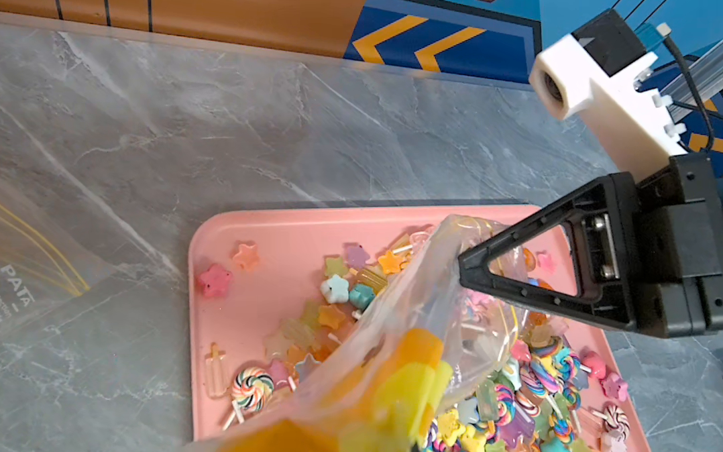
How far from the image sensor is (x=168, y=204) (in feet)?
1.193

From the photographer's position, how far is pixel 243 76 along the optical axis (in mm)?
442

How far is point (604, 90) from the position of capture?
8.28 inches

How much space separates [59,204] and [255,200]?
0.136m

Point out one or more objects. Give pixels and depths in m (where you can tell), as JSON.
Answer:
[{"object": "pink tray", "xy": [292, 234], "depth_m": 0.384}, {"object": "bag", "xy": [391, 332]}, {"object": "candies", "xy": [521, 417], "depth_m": 0.350}]

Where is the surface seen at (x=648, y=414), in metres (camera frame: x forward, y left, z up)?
(0.435, -0.284, -0.173)

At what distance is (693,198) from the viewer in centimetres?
16.9

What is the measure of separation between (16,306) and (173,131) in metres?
0.177

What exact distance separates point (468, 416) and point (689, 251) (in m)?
0.207

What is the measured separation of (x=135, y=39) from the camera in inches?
16.42

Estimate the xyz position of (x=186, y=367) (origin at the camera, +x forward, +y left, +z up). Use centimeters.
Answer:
(32.1, 11.7, -8.8)

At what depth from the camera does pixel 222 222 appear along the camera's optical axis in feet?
1.188

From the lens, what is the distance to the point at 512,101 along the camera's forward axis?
57.4 cm

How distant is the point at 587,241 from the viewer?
0.208 m

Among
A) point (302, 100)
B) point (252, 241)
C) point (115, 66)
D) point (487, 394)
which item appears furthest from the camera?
point (302, 100)

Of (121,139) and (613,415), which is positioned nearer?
(121,139)

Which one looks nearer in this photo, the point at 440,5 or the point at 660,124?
the point at 660,124

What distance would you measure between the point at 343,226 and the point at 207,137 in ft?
0.453
